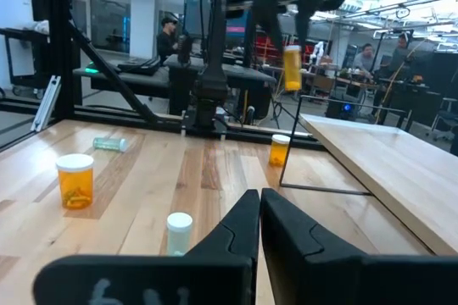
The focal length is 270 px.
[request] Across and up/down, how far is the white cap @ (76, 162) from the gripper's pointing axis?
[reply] Left 8.7 inches, down 3.3 inches
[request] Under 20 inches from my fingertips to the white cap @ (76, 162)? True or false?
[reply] True
